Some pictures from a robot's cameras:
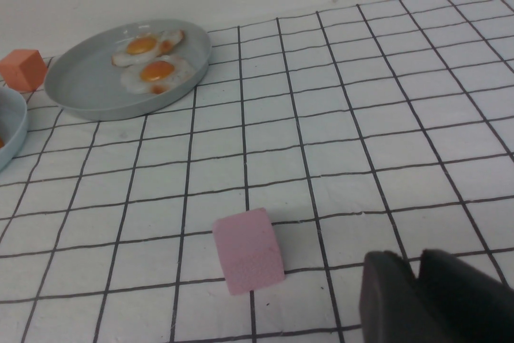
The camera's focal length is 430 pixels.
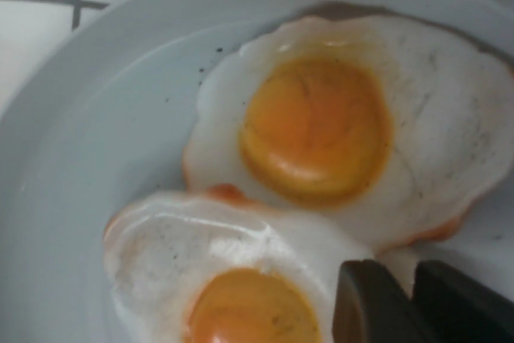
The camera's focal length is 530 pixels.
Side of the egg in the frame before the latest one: left.
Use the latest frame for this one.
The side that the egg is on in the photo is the right.
